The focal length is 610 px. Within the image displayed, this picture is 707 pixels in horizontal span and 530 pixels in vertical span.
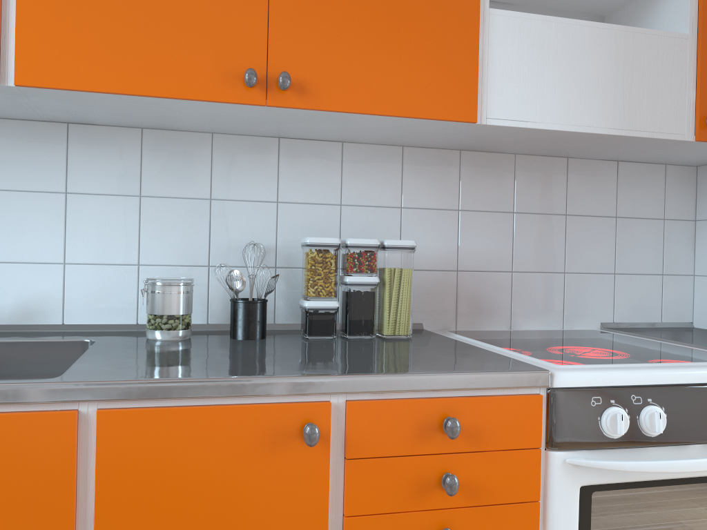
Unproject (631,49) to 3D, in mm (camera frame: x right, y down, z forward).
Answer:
(781, -551, 1614)

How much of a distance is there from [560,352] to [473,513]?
0.47 metres

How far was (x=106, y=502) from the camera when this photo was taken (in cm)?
101

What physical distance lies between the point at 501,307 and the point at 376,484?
0.95 m

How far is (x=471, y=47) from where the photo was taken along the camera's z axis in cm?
149

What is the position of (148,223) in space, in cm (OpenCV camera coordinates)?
(-51, -9, 166)

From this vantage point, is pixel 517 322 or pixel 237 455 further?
pixel 517 322

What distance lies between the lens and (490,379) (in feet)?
3.84

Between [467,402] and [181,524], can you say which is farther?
[467,402]

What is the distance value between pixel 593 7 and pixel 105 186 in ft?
5.17

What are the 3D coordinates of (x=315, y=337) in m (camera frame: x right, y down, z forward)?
(-0.05, 0.20, 1.56)

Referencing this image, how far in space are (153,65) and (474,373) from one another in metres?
0.93

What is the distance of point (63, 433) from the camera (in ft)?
3.25

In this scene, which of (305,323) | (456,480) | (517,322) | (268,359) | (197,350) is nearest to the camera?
(456,480)

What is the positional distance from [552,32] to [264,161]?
0.83 metres

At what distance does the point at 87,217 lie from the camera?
5.33 ft

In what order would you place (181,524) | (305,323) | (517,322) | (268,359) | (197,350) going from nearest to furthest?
(181,524)
(268,359)
(197,350)
(305,323)
(517,322)

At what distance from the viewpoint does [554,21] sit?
1558 millimetres

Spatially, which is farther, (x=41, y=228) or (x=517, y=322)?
(x=517, y=322)

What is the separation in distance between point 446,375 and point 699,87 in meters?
1.15

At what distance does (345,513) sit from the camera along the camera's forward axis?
3.63ft

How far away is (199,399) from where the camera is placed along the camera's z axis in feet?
3.46

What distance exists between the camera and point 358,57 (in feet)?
4.68
